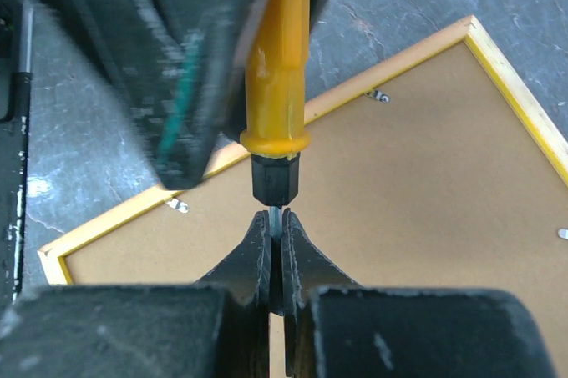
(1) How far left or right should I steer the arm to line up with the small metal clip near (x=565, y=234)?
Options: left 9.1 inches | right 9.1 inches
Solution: right 9.1 inches
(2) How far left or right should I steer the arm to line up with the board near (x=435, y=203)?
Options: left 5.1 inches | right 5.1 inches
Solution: right 5.1 inches
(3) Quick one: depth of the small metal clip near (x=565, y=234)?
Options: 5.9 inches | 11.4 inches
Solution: 11.4 inches
